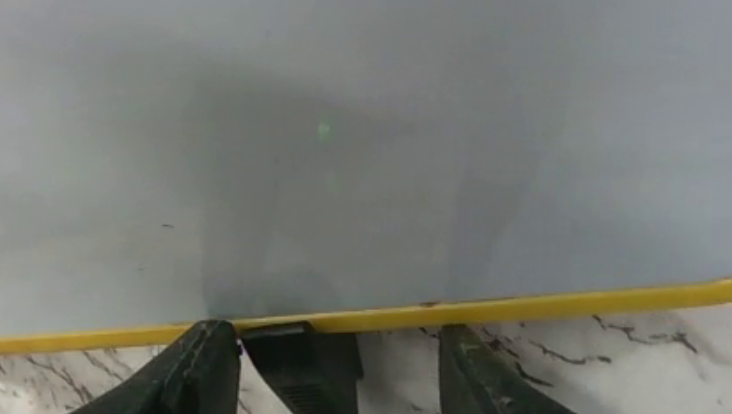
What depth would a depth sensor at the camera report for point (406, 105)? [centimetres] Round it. Roughly 10 cm
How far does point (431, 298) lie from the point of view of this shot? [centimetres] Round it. Roughly 13 cm
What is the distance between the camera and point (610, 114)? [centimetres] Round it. Roughly 10 cm
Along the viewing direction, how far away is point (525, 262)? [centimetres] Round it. Roughly 12 cm
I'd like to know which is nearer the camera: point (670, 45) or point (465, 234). Point (670, 45)
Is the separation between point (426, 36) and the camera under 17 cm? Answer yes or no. Yes
